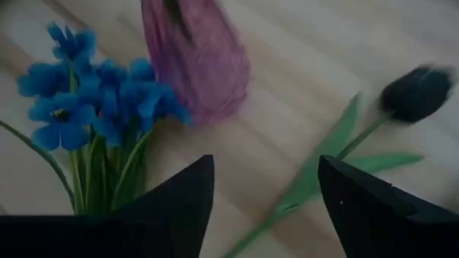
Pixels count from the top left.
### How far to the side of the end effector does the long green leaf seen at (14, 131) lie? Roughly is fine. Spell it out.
Left by one hundred ninety-nine millimetres.

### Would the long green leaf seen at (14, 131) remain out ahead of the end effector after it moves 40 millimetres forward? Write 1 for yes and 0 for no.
1

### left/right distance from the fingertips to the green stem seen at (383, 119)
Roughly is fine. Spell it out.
Right by ninety-six millimetres.

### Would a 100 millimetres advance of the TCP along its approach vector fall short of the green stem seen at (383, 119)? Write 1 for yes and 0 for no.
0

